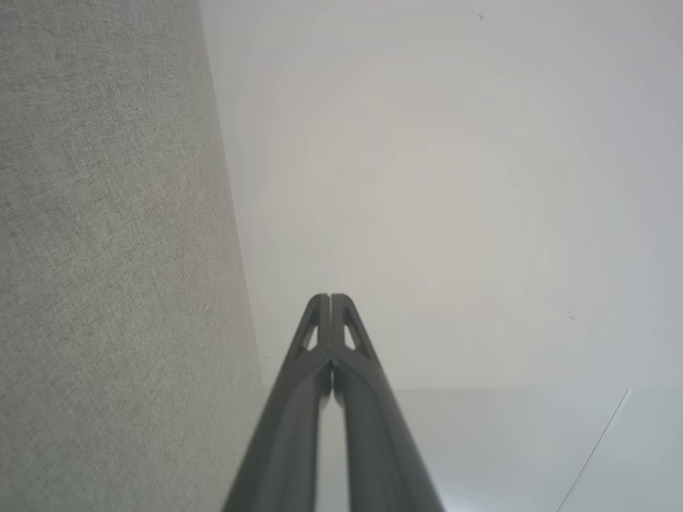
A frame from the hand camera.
1. Which object has the greater depth, the surface at (x=50, y=362) or the surface at (x=204, y=410)?
The surface at (x=204, y=410) is farther.
2. Identify whichever of the surface at (x=171, y=78) and the surface at (x=94, y=30) lies farther from the camera.
I think the surface at (x=171, y=78).
3. Verify: the surface at (x=0, y=108) has smaller depth from the camera than the surface at (x=224, y=291). True or false?
true
4. From the viewpoint of this shot, is the surface at (x=194, y=46) under 200 mm away? True or false?
false
5. how far apart the surface at (x=194, y=46) and the surface at (x=0, y=108)
Use mm.
It comes to 232 mm.
